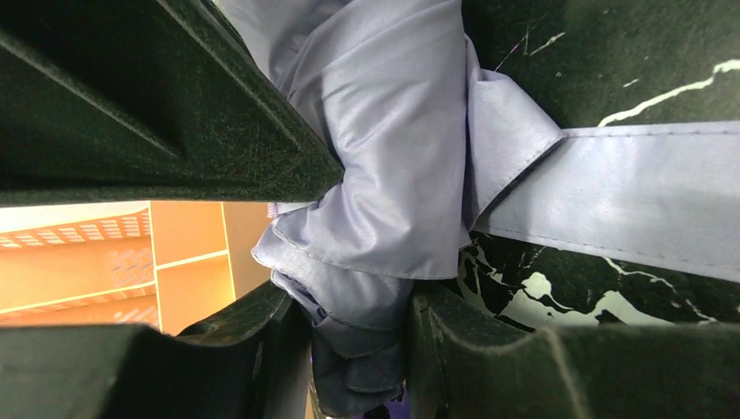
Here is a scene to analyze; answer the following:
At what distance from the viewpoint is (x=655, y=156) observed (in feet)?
0.252

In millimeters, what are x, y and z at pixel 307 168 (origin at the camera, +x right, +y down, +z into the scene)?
(-13, -11, 91)

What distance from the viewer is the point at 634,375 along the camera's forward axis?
0.031 metres

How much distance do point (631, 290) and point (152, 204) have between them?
321mm

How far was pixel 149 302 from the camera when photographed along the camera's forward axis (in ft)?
1.686

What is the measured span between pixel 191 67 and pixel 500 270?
0.317 ft

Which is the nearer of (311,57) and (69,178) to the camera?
(69,178)

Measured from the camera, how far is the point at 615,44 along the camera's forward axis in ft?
0.266

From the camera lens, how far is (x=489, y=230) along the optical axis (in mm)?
116

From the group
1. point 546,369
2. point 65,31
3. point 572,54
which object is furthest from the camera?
point 572,54

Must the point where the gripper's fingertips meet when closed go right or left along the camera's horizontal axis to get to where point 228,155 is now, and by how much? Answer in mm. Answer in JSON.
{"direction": "left", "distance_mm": 27}

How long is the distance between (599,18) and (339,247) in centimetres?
8.0

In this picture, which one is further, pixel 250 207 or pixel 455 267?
pixel 250 207

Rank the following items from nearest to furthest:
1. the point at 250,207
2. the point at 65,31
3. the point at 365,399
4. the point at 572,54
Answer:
the point at 65,31 → the point at 572,54 → the point at 365,399 → the point at 250,207

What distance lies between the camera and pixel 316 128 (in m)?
0.100

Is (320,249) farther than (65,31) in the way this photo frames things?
Yes

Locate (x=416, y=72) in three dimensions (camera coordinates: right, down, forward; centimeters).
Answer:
(1.4, -3.6, 9.6)

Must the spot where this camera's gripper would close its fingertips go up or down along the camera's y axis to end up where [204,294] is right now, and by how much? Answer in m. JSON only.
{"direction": "down", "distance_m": 0.049}

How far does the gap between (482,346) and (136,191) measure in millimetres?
73

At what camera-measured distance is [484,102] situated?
103 millimetres

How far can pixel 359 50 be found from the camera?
0.306 feet

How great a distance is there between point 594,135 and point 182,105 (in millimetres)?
90

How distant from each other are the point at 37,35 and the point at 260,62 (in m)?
0.051

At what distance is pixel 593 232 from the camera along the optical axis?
89 millimetres

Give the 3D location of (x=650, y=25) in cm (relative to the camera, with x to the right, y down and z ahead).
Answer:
(5.8, -3.8, 7.5)

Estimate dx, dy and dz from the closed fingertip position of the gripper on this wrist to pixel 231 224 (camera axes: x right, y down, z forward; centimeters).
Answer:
(-9.3, -0.9, 12.4)

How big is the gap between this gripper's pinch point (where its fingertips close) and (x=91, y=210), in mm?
408
